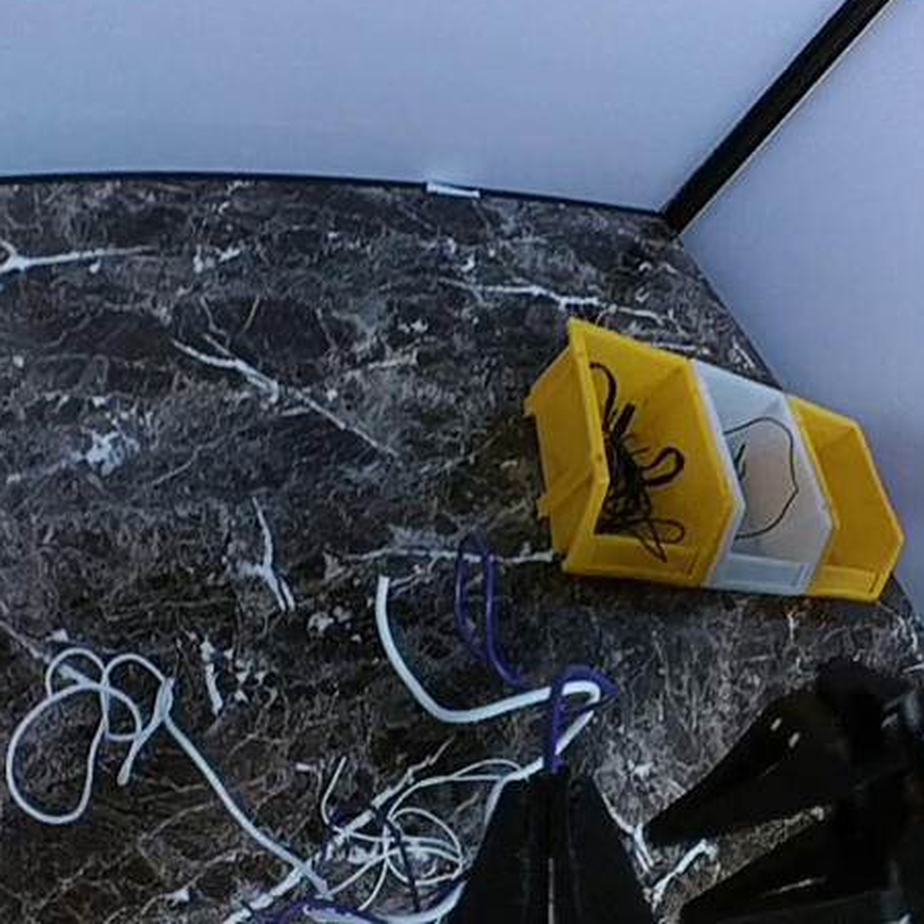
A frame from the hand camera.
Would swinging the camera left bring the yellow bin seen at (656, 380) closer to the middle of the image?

no

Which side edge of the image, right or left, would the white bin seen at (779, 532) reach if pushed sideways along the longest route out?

left

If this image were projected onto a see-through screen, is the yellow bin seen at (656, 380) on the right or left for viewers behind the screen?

left

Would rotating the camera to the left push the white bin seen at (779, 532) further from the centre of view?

yes

